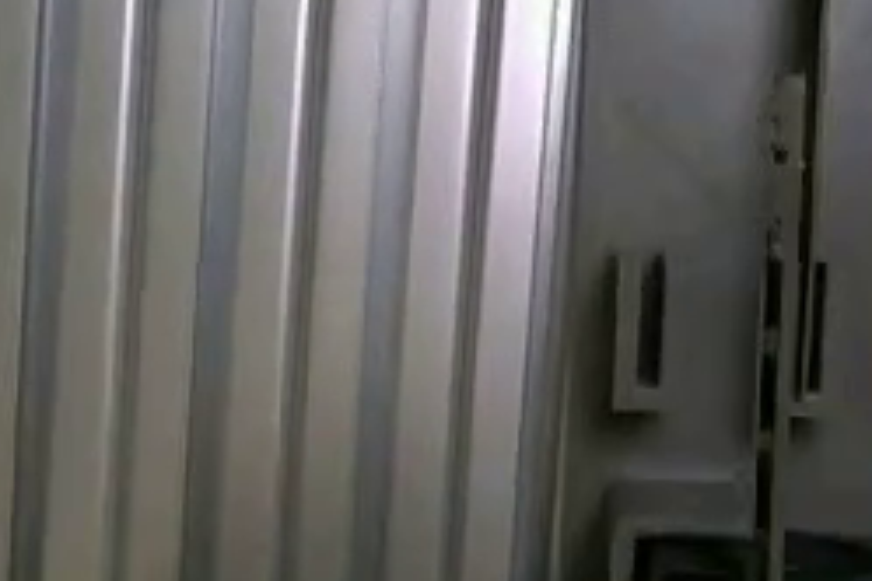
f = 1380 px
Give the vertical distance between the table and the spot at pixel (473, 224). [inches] 0.0 in
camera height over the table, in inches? 13.1 in
